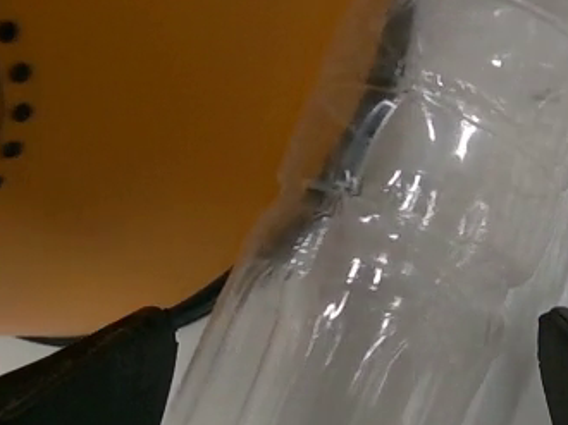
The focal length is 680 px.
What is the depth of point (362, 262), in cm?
19.6
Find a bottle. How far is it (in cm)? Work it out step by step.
Location: (444, 145)
Edges: (266, 216), (503, 316)
Size in the image = √((503 - 266)² + (316 - 216)²) = 257 px
Real size ≈ 7.1 cm
Distance = focal length × real size / size in the image = 680 × 7.1 / 257 = 18.8 cm
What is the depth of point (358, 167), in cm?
19.3
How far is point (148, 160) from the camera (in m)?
0.139
